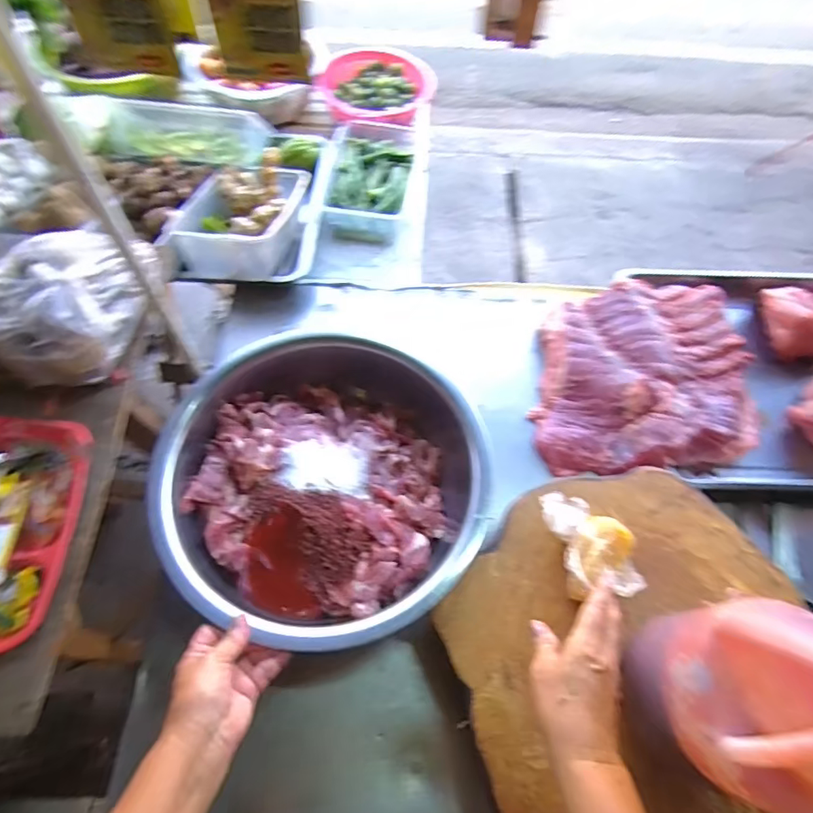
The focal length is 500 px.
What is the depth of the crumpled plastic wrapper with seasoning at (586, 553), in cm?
55.2
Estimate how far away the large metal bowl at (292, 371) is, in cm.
61.5
